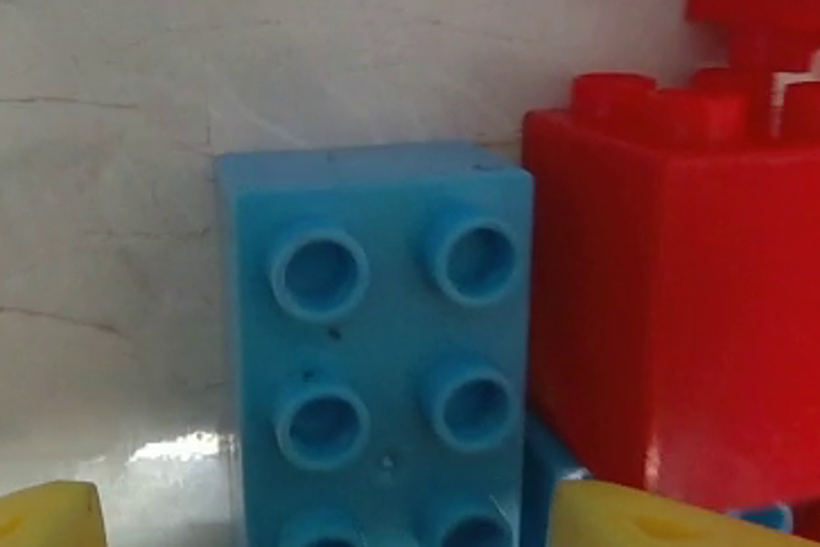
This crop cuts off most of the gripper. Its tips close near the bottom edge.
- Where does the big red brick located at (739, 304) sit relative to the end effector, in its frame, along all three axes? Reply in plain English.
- 1.6 in right, 1.0 in up and 0.2 in forward to reach the big red brick located at (739, 304).
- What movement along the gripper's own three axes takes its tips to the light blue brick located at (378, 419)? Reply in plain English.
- Approximately 0.2 in right, 0.4 in up and 0.2 in forward.
